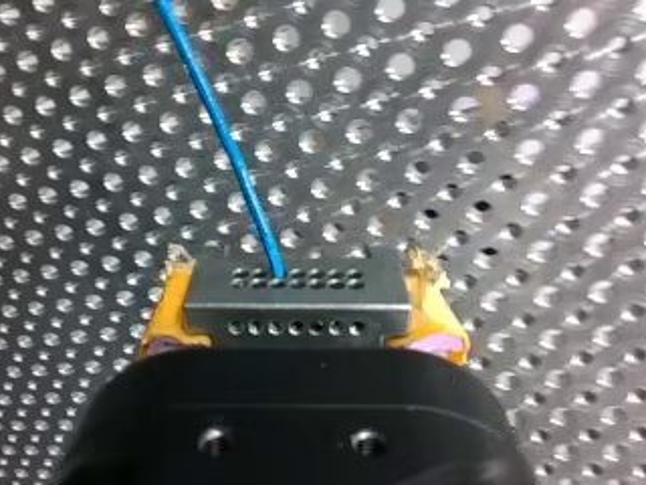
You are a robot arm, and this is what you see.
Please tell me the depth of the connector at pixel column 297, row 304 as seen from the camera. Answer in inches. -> Its depth is about 4.5 in.
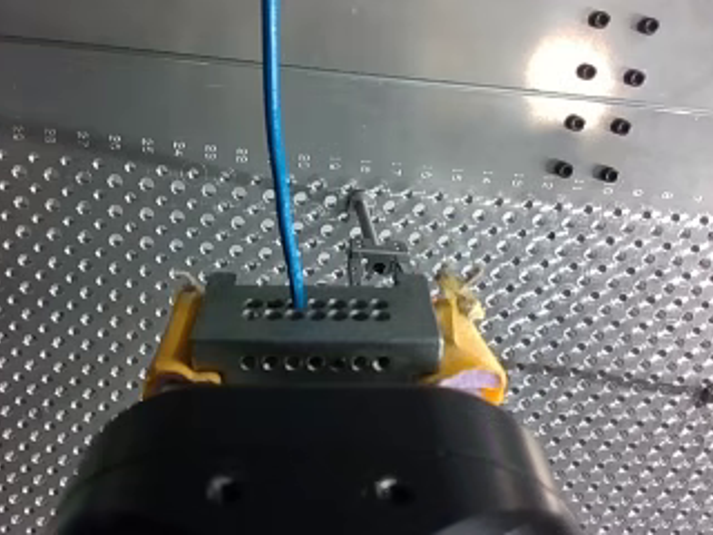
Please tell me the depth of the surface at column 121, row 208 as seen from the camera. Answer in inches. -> Its depth is about 17.1 in.
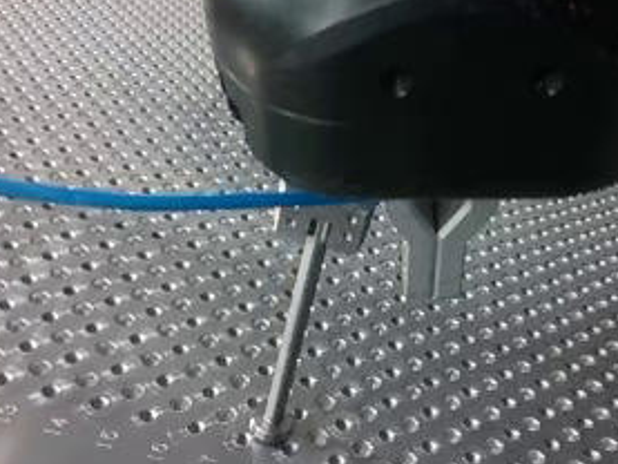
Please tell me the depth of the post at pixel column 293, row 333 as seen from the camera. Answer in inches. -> Its depth is about 10.3 in.
